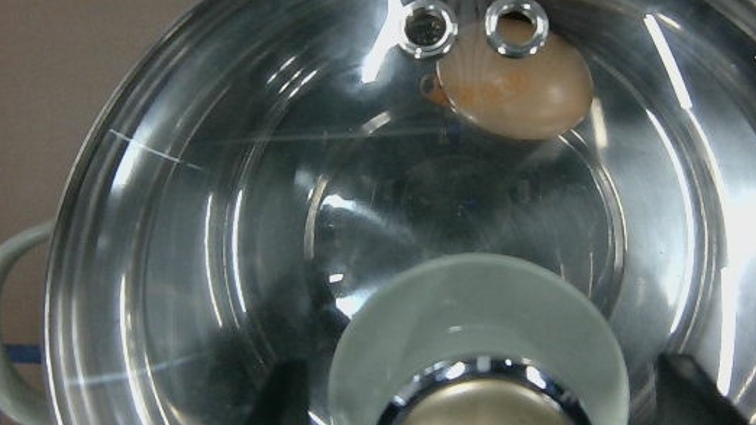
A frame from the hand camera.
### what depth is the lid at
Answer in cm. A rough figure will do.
27

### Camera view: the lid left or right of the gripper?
left

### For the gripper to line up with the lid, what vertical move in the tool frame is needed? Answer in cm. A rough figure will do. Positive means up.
4

